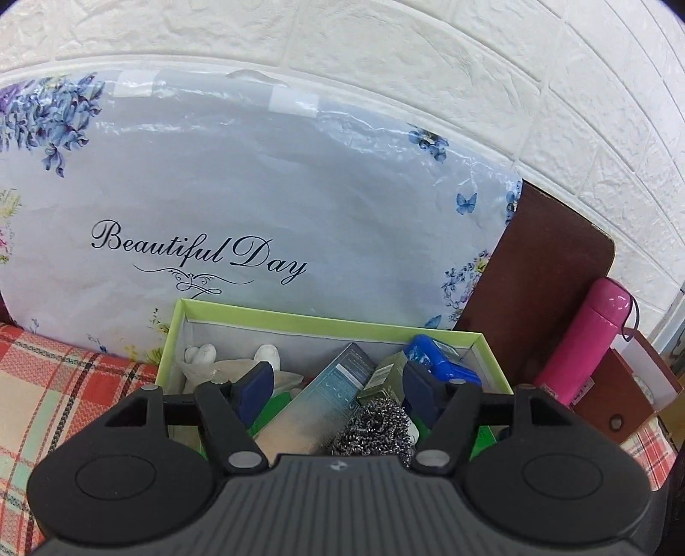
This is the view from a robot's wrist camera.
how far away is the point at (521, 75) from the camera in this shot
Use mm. I'd estimate 180 mm.
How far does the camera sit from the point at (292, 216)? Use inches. 8 in, roughly.
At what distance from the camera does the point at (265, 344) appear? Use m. The camera is 0.25 m from the point at (265, 344).
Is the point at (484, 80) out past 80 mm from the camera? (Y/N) Y.
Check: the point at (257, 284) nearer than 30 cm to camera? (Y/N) Y.
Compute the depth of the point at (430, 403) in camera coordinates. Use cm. Depth: 11 cm.
